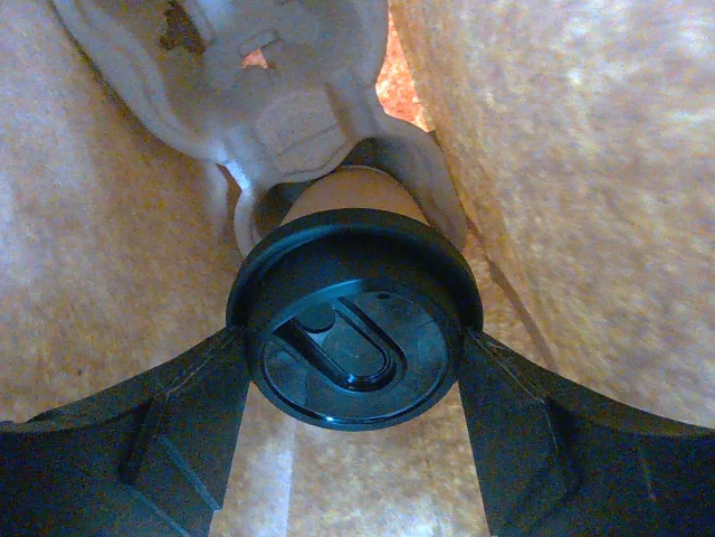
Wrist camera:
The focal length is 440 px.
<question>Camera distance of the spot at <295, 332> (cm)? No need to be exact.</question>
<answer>12 centimetres</answer>
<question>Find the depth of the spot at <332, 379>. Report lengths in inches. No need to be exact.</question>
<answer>5 inches</answer>
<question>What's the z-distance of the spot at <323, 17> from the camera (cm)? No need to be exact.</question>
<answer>19 centimetres</answer>
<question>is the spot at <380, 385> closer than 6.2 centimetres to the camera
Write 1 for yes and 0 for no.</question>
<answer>0</answer>
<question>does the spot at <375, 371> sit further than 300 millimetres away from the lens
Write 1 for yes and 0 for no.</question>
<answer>0</answer>
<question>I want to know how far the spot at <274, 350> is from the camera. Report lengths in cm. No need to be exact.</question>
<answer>12 centimetres</answer>
